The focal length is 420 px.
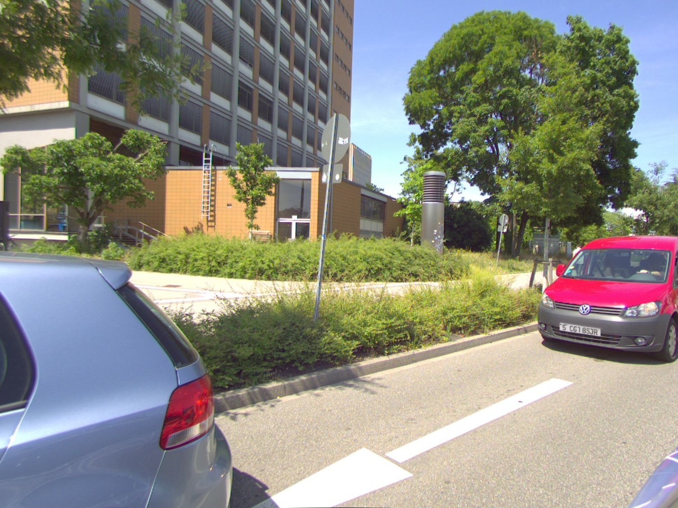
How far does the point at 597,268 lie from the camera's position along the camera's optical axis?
8481 millimetres

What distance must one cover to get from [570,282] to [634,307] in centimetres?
103

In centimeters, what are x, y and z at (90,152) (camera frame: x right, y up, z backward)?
(-1206, 474, -2050)

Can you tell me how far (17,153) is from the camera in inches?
758

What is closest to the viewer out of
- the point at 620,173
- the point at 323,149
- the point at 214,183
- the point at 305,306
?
the point at 323,149

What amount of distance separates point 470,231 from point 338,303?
38.4m

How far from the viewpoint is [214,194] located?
78.1 feet

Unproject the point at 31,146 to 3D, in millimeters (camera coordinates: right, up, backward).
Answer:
(-16820, 5661, -23042)

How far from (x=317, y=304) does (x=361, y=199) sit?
2365 centimetres

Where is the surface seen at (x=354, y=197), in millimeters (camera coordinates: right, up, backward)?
(1020, 3500, -27069)

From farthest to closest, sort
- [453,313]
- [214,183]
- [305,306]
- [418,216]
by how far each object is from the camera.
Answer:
[214,183] → [418,216] → [453,313] → [305,306]

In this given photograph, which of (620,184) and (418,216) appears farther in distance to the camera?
(620,184)

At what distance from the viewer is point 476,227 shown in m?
41.8

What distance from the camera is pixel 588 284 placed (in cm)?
632

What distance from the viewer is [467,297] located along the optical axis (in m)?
7.27

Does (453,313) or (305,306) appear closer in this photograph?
(305,306)

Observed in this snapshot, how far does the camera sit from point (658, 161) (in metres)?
18.5

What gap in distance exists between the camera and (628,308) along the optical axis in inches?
225

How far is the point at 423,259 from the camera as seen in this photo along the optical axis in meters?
16.0

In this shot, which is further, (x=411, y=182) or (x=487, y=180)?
(x=487, y=180)

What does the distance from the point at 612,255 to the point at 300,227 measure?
20.5m

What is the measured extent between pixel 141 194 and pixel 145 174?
1.01 m

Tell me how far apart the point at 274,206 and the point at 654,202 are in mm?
18047
